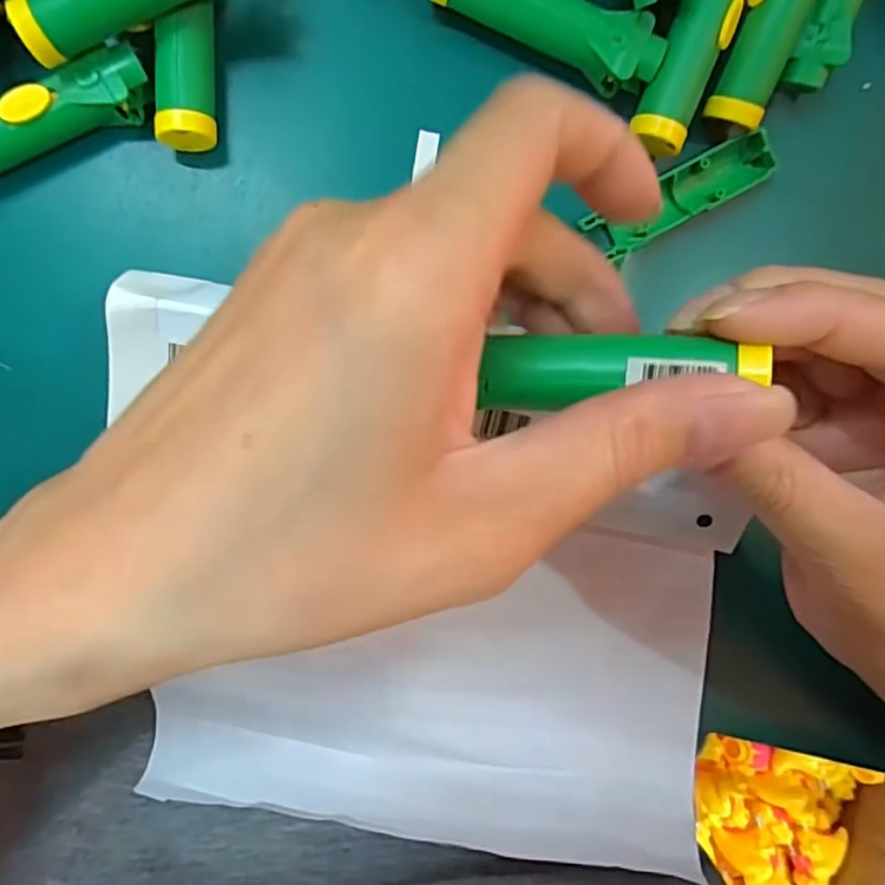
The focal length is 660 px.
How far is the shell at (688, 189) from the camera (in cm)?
23.6
